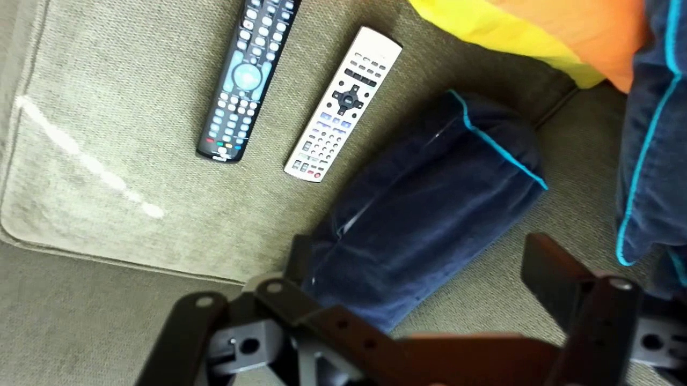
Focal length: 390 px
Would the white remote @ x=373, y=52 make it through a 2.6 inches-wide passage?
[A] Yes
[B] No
A
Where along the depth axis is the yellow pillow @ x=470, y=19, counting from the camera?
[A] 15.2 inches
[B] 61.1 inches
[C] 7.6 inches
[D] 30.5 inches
A
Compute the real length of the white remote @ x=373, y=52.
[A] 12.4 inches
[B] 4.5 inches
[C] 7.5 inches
C
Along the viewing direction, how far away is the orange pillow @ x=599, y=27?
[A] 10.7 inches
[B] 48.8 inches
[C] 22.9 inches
A
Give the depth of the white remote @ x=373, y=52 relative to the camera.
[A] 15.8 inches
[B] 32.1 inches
A
